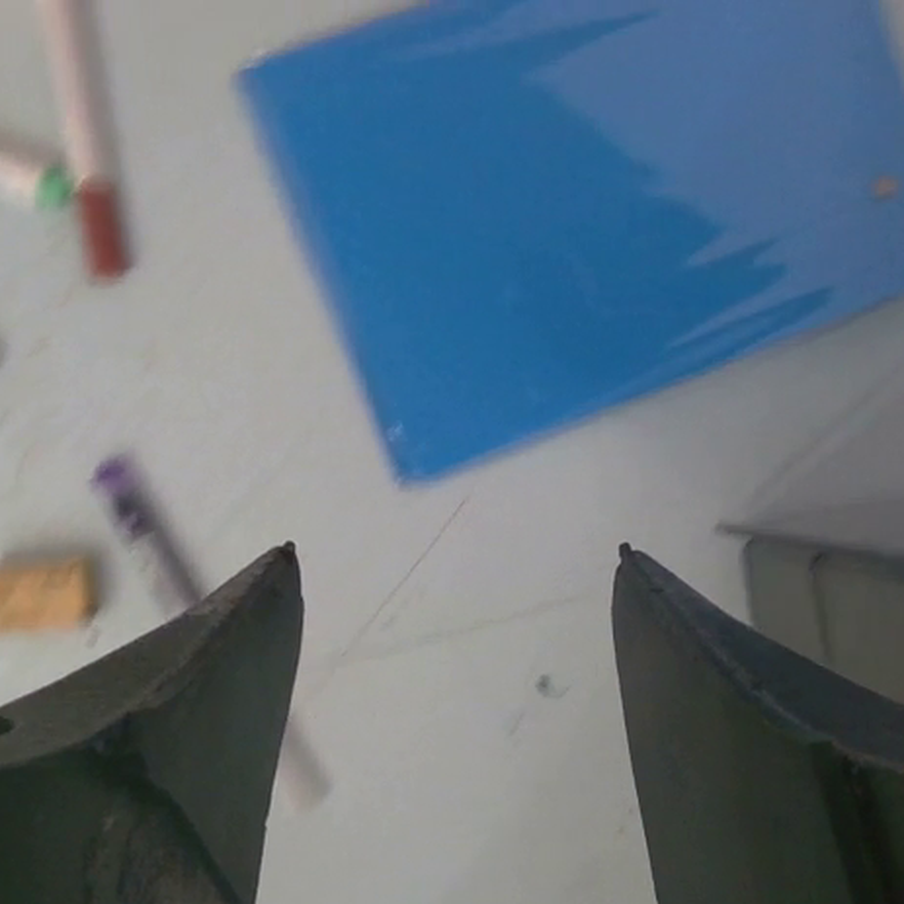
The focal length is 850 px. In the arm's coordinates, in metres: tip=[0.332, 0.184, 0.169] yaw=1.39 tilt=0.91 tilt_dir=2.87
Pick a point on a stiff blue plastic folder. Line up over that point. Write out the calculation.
Stiff blue plastic folder: pixel (614, 184)
Going straight down, the gripper lands at: (405, 519)
Offset right in the image ~ 0.075 m
Offset up in the image ~ 0.123 m
Image right, in the arm's axes = (cos(yaw), sin(yaw)) = (cos(1.39), sin(1.39)) = (0.180, 0.984)
Image up, in the arm's axes = (-sin(yaw), cos(yaw)) = (-0.984, 0.180)
Move = offset right * image right + offset up * image up = 0.075 * (0.180, 0.984) + 0.123 * (-0.984, 0.180) = (-0.108, 0.096) m
New position = tip + move = (0.332, 0.184) + (-0.108, 0.096) = (0.224, 0.280) m
Distance to move = sqrt((-0.108)**2 + 0.096**2) = 0.144 m
Lined up already (within 0.02 m)? 0.144 >= 0.02, so no
